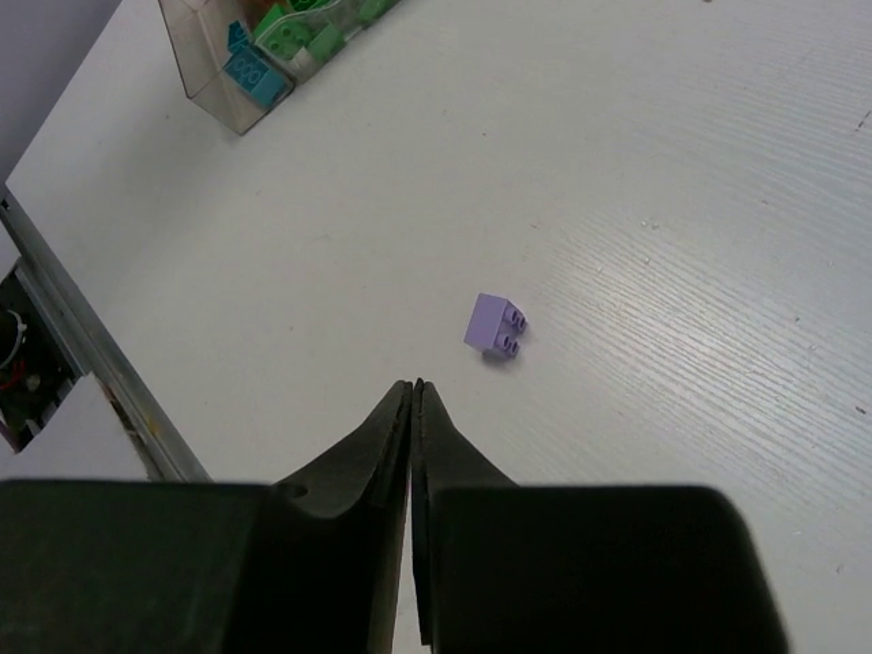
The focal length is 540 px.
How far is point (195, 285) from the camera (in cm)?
49.1
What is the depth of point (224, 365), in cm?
44.9
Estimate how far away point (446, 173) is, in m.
0.395
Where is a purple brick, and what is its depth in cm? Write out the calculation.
Location: (497, 320)
Opposite edges: (488, 351), (506, 298)
Apparent size = sqrt((506 - 488)**2 + (351 - 298)**2) = 56 px
Real size ~ 3.3 cm
Distance = focal length * real size / apparent size = 540 * 3.3 / 56 = 31.8 cm
